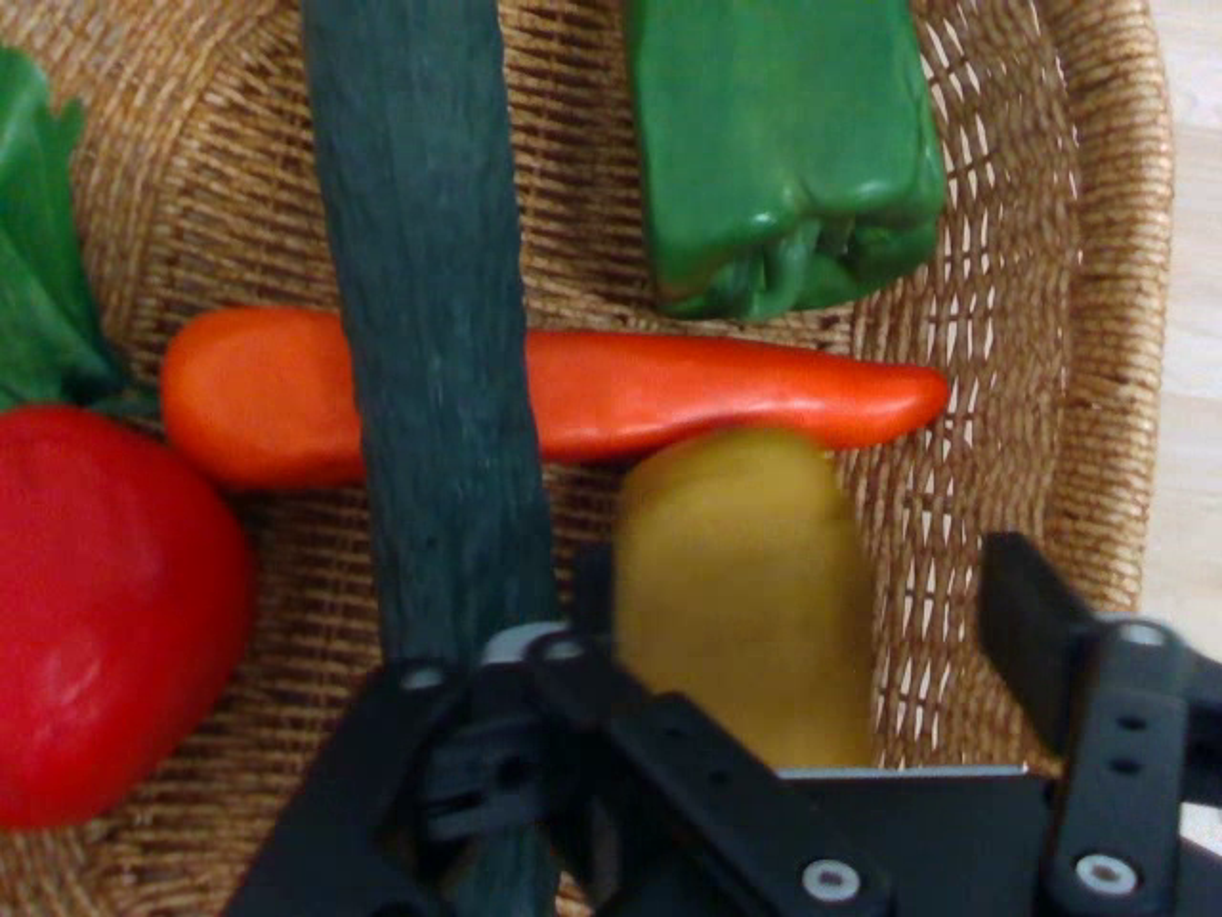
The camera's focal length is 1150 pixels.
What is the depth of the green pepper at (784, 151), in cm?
22.1
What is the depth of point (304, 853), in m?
0.107
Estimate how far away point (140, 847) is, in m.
0.268
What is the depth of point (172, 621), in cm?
22.3
